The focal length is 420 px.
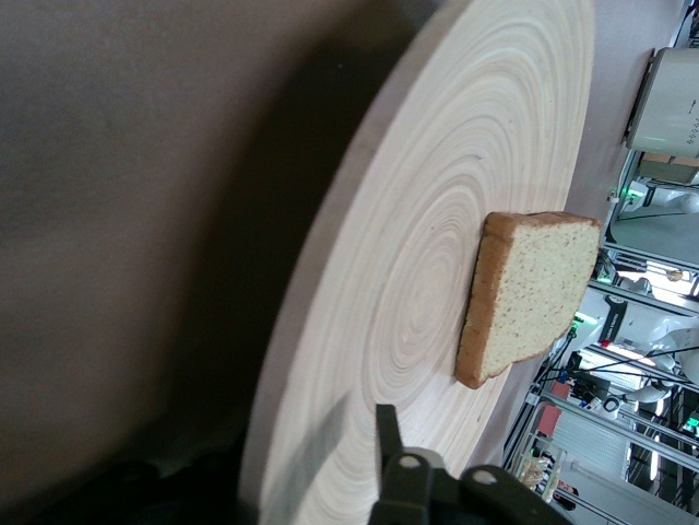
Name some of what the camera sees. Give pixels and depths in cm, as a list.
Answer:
- bread (530, 289): 25.1 cm
- plate (437, 219): 16.6 cm

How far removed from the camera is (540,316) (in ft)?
0.922

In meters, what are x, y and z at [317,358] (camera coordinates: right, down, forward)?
(-0.008, 0.021, 0.098)

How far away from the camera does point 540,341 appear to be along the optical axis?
0.302 meters

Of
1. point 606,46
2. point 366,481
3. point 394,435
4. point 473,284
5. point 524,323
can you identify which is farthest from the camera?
point 606,46

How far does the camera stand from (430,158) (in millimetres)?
133

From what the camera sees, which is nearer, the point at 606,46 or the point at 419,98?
the point at 419,98

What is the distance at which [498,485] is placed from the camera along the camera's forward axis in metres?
0.104

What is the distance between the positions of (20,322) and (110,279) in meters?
0.017

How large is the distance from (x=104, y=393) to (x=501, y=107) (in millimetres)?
164

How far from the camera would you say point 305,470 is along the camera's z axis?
0.388 ft

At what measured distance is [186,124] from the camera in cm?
8.9

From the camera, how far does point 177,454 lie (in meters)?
0.116

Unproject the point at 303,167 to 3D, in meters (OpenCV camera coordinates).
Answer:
(-0.014, -0.029, 0.122)

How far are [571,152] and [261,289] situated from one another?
0.234 m

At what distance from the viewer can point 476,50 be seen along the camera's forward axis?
0.124 metres

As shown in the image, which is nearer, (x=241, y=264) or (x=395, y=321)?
(x=241, y=264)
